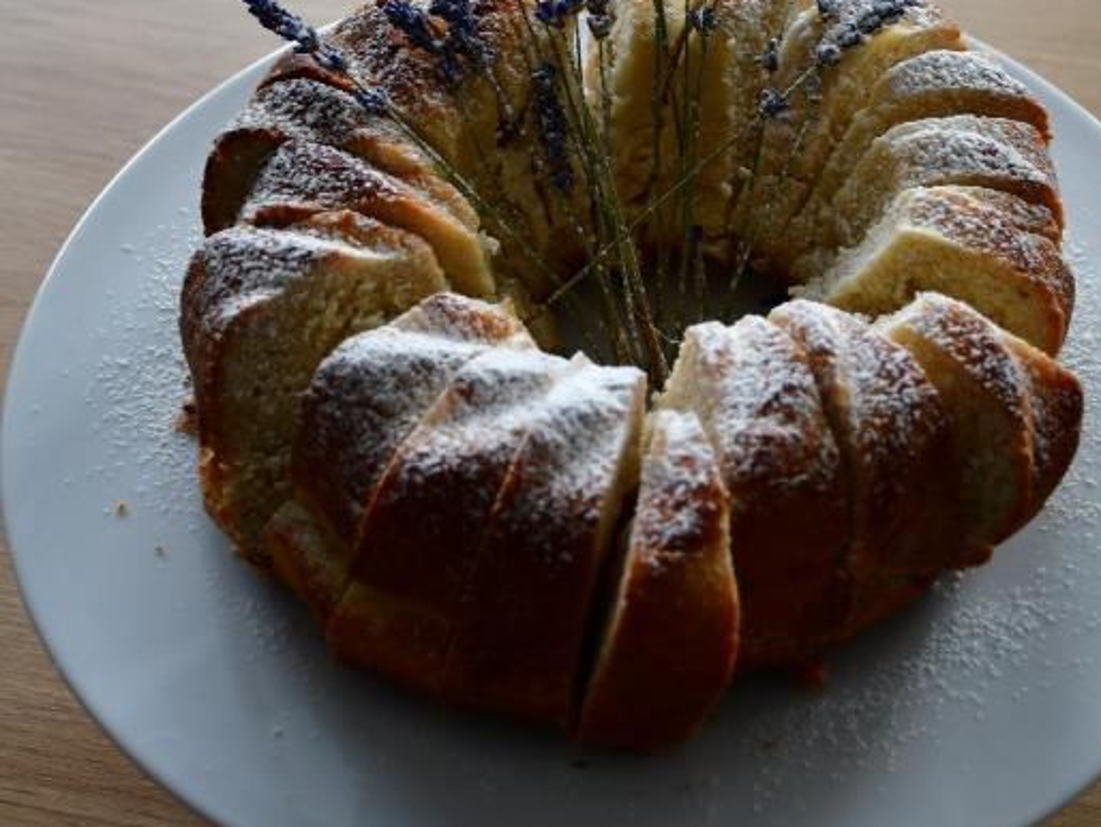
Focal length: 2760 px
Has the spot at pixel [474, 776] got more than 20 inches of space between it and the camera? Return a boolean.
=> True
Which one is closer up, the cake slice @ [549, 547] or the spot at pixel [328, 144]? Reply in plain English.
=> The nearer to the camera, of the cake slice @ [549, 547] and the spot at pixel [328, 144], is the cake slice @ [549, 547].
Check whether the distance from the camera to the spot at pixel [187, 658] exceeds 10 inches. Return a boolean.
=> True
